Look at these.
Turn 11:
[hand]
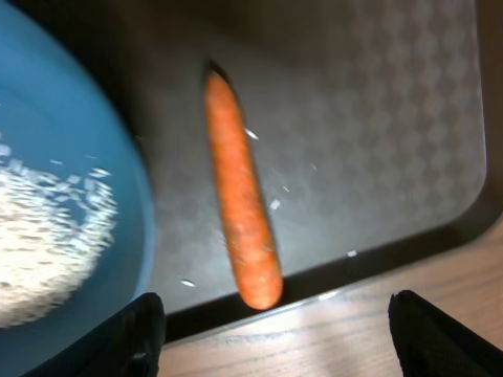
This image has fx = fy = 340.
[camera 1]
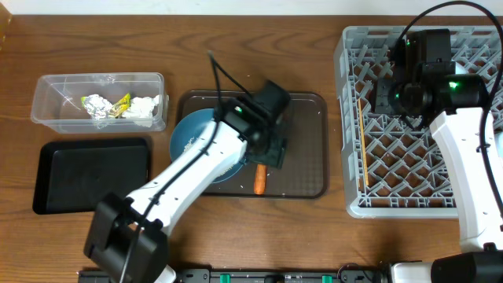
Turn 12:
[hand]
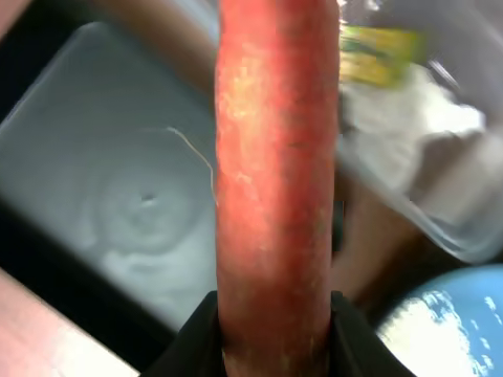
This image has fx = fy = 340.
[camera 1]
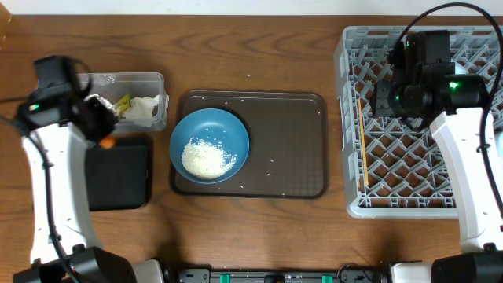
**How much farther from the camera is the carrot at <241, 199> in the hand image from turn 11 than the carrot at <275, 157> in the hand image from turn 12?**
5 inches

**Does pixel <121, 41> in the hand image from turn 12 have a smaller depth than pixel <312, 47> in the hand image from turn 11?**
no

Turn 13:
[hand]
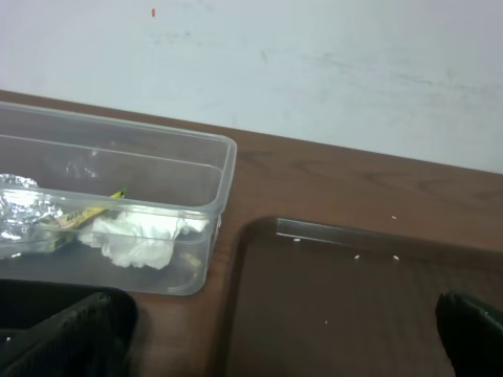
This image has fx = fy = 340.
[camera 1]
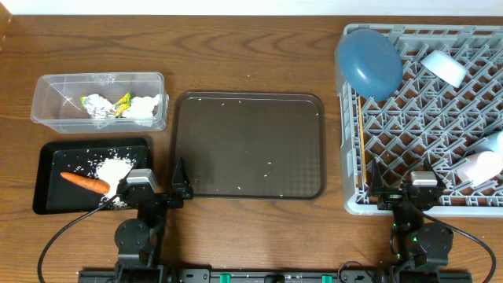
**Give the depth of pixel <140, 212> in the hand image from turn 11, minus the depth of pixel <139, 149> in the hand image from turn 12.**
-4 inches

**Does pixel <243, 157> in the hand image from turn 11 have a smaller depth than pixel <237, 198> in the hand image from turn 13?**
yes

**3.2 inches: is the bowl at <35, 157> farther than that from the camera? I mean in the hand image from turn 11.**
yes

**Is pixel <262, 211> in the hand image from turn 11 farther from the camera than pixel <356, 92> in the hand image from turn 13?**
no

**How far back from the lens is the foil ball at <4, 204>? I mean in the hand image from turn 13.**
10 inches

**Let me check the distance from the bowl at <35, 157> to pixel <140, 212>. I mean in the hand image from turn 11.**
3 inches

